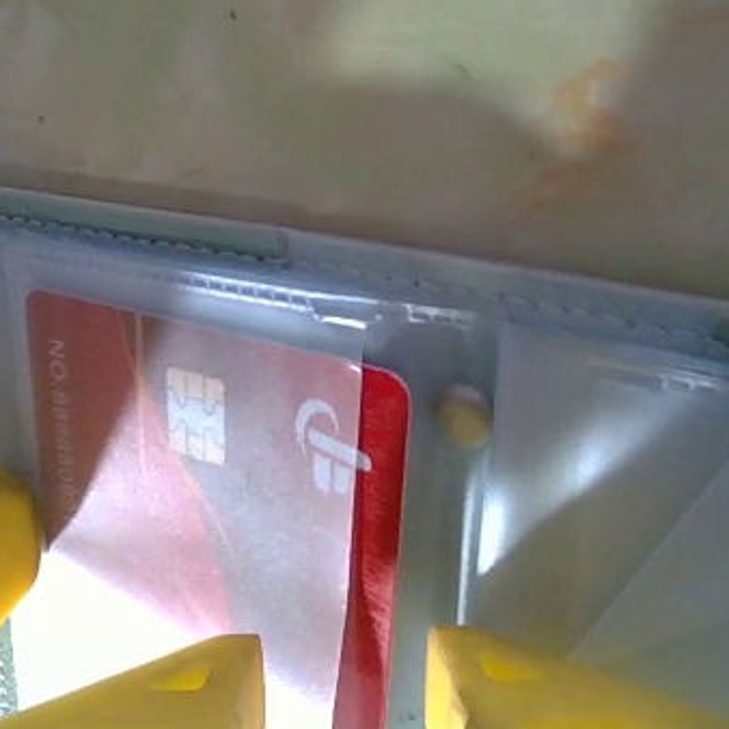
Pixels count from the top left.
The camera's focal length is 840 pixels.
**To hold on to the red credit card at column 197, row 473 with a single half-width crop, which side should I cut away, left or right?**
right

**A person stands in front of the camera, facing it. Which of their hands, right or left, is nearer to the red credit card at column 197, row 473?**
right

